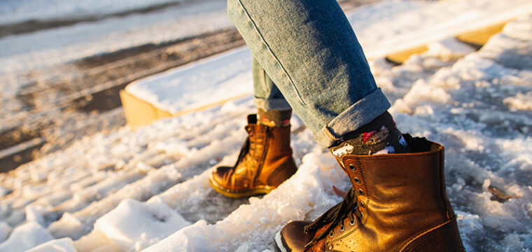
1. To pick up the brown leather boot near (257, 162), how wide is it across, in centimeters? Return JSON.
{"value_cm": 12.6}
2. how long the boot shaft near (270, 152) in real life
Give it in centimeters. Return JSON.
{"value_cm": 17.2}
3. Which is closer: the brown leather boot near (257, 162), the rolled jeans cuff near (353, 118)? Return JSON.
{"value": "rolled jeans cuff"}
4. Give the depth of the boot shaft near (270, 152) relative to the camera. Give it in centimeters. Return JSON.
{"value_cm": 87.3}
